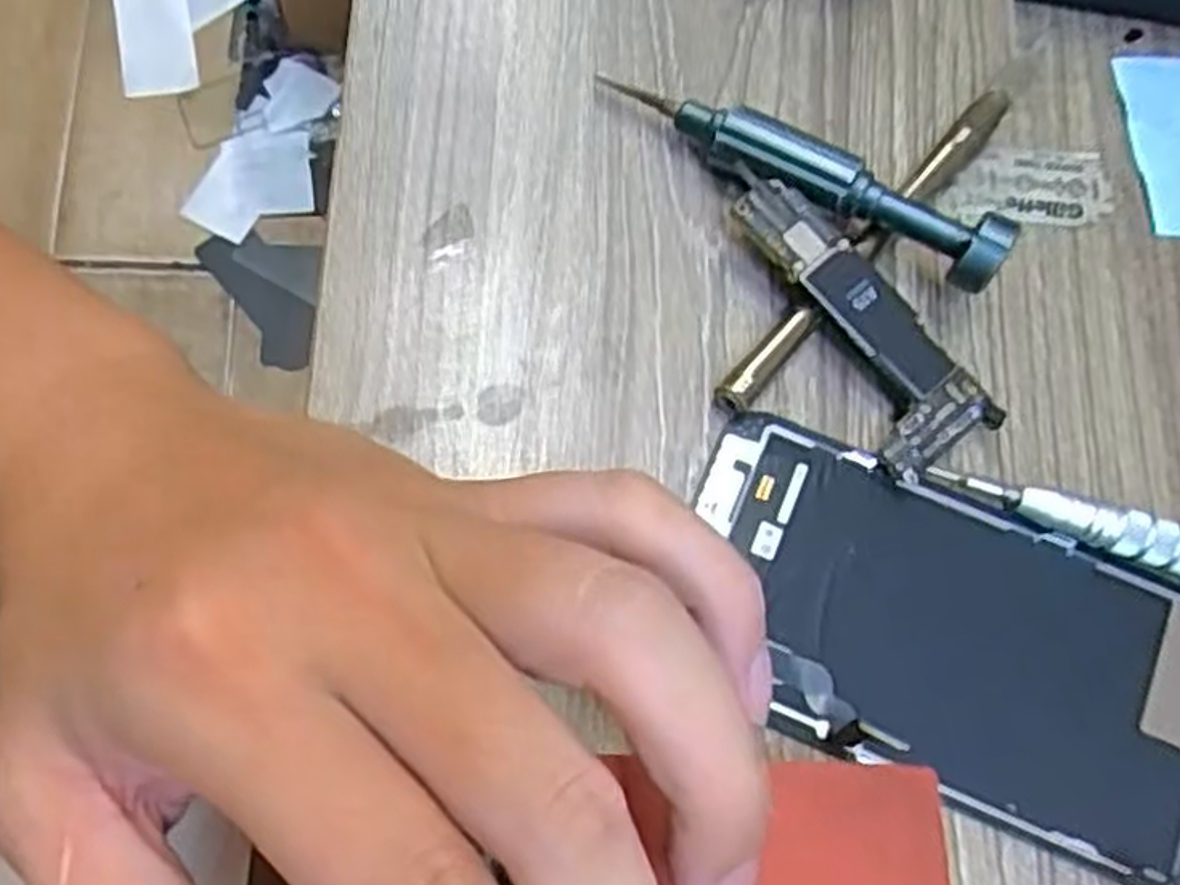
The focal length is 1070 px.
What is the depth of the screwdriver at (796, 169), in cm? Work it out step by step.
Opposite edges: (598, 77), (1001, 269)
Actual size across the view ≈ 10.8 cm
Apparent size = sqrt((1001 - 598)^2 + (269 - 77)^2) = 446 px
Depth = focal length * actual size / apparent size = 1070 * 10.8 / 446 = 25.9 cm
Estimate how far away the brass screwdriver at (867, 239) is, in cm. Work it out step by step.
Opposite edges: (1028, 61), (716, 405)
Actual size across the view ≈ 11.5 cm
Apparent size = sqrt((1028 - 716)^2 + (405 - 61)^2) = 464 px
Depth = focal length * actual size / apparent size = 1070 * 11.5 / 464 = 26.5 cm
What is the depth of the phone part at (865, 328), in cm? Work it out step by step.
Opposite edges: (739, 173), (959, 442)
Actual size across the view ≈ 8.2 cm
Apparent size = sqrt((959 - 739)^2 + (442 - 173)^2) = 348 px
Depth = focal length * actual size / apparent size = 1070 * 8.2 / 348 = 25.2 cm
